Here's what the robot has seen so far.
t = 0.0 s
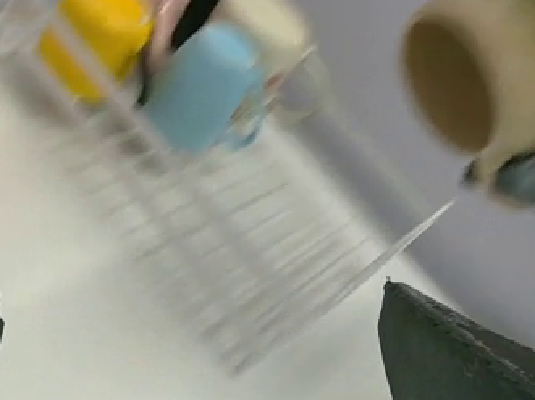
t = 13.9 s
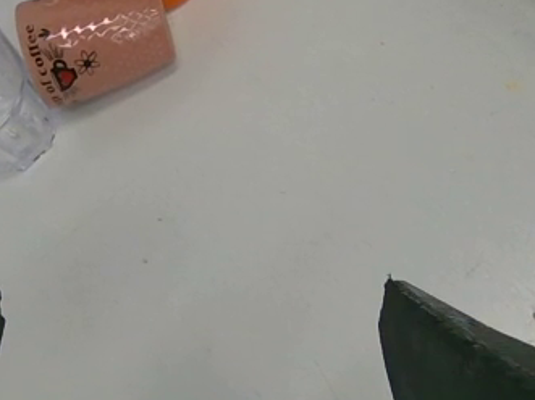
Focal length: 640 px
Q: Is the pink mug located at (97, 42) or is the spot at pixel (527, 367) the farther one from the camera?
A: The pink mug located at (97, 42)
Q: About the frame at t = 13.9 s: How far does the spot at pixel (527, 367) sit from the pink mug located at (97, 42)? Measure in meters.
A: About 0.331 metres
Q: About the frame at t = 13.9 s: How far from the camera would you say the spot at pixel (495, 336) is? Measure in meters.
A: About 0.112 metres
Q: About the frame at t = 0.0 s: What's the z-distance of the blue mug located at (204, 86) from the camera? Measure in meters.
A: About 0.576 metres
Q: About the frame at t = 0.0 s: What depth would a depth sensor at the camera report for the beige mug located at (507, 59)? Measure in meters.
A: About 0.318 metres
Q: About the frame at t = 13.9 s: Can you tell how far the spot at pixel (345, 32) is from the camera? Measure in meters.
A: About 0.405 metres
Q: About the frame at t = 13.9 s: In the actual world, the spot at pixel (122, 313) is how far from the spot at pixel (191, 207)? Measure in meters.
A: About 0.076 metres
